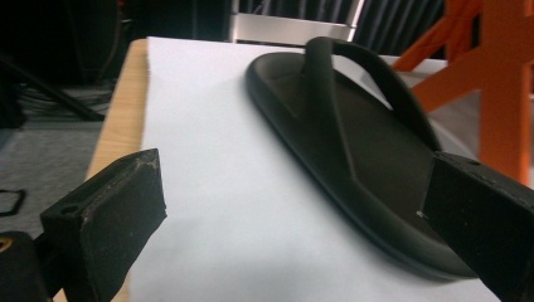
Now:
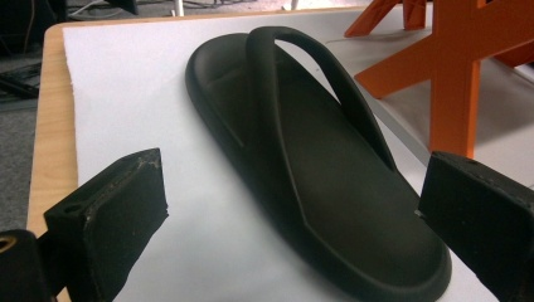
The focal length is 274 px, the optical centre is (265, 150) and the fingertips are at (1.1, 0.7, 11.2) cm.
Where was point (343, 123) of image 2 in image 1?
[393, 122]
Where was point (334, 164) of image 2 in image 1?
[384, 147]
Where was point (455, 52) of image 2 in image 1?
[505, 58]
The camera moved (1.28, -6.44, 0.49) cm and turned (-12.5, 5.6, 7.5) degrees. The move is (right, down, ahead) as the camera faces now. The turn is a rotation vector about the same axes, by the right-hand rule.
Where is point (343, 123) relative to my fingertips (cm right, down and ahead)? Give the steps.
In image 1: (393, 122)
Lens distortion: small
Without the rotation = (393, 122) rotated by (12.5, -5.6, -7.5) degrees = (359, 46)
Parallax in y = 46 - 123 = -77 px
Pixels from centre = 46 - 150 = -104 px
Depth = (focal length * move down - pixels from centre * move ahead) / parallax = (274 * (-6.44) - (-104) * 0.49) / (-77) = (-1764.56 - (-50.96)) / (-77) = -1713.6 / (-77) = 22.3 cm
Right of the camera = (x - centre x) * depth / focal length = (343 - 265) * 22.3 / 274 = 6.3 cm
Down from the camera = (y - centre y) * depth / focal length = (123 - 150) * 22.3 / 274 = -2.2 cm
From the fingertips = (right, down, depth) - fingertips = (6.3, -2.2, 22.3) - (1.1, 0.7, 11.2) = (5.2, -2.9, 11.1) cm
Between the fingers? no
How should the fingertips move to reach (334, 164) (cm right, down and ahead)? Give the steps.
In image 1: (384, 147)
Lens distortion: small
Without the rotation = (384, 147) rotated by (12.5, -5.6, -7.5) degrees = (351, 74)
Parallax in y = 74 - 164 = -90 px
Pixels from centre = 74 - 150 = -76 px
Depth = (focal length * move down - pixels from centre * move ahead) / parallax = (274 * (-6.44) - (-76) * 0.49) / (-90) = (-1764.56 - (-37.24)) / (-90) = -1727.32 / (-90) = 19.2 cm
Right of the camera = (x - centre x) * depth / focal length = (334 - 265) * 19.2 / 274 = 4.8 cm
Down from the camera = (y - centre y) * depth / focal length = (164 - 150) * 19.2 / 274 = 1.0 cm
From the fingertips = (right, down, depth) - fingertips = (4.8, 1.0, 19.2) - (1.1, 0.7, 11.2) = (3.7, 0.3, 8.0) cm
Between the fingers? no
